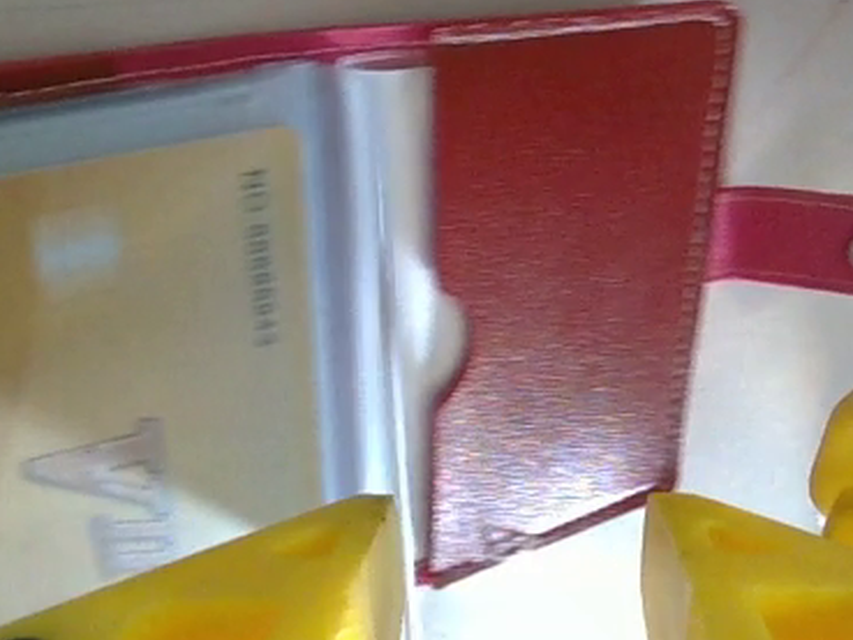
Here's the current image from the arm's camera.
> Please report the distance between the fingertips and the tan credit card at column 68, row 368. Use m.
0.056 metres.
